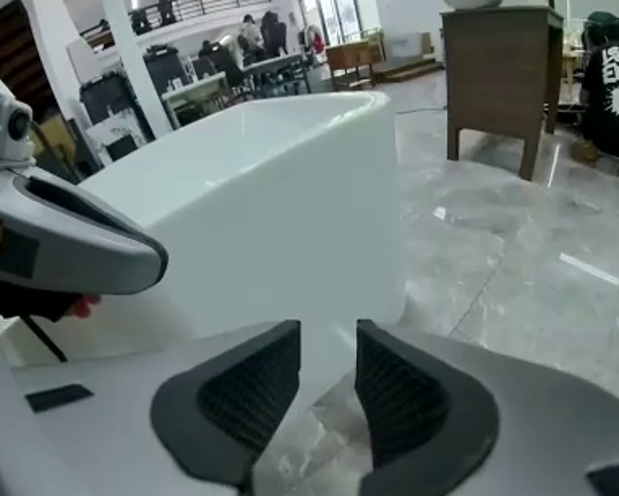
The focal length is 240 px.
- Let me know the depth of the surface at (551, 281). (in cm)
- It's about 55.1 cm away.
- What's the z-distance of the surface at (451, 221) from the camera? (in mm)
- About 856 mm from the camera.
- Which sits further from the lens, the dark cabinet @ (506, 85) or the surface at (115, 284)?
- Probably the dark cabinet @ (506, 85).
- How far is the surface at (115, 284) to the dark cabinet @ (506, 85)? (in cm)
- approx 127.2 cm
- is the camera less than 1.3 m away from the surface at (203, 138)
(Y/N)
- Y.
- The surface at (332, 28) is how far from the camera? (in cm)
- Estimated at 519.6 cm.
